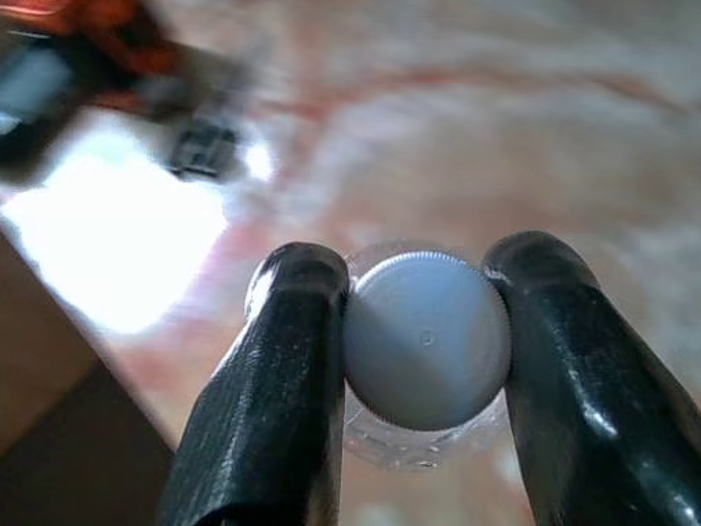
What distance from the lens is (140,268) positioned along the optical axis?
36.2cm

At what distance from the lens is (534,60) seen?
337mm

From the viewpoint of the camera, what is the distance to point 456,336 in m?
0.086

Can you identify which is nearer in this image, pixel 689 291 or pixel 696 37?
pixel 689 291

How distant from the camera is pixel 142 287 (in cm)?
35.3

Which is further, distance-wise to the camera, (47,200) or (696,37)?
(47,200)

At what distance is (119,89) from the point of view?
44.2 cm

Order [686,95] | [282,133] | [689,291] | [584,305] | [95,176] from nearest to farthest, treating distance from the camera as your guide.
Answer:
1. [584,305]
2. [689,291]
3. [686,95]
4. [282,133]
5. [95,176]

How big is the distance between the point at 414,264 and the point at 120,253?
329 mm

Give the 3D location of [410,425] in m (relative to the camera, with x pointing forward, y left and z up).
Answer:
(0.085, -0.009, -0.025)

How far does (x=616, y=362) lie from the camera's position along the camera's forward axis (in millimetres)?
63

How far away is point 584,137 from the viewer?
298 millimetres

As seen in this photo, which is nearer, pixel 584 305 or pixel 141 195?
pixel 584 305

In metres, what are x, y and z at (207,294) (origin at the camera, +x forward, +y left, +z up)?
(0.332, 0.084, -0.018)

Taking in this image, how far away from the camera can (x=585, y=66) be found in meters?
0.320

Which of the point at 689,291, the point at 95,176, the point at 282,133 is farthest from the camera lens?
the point at 95,176

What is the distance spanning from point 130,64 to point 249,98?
107 mm

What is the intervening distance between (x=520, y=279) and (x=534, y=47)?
0.305 m

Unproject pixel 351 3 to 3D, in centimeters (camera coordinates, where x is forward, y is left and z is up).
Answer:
(42.7, 0.0, 20.6)

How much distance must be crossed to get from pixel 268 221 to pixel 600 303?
28.4 cm

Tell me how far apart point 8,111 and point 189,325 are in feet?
0.929

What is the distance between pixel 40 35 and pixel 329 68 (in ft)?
0.696

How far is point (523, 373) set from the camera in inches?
3.26
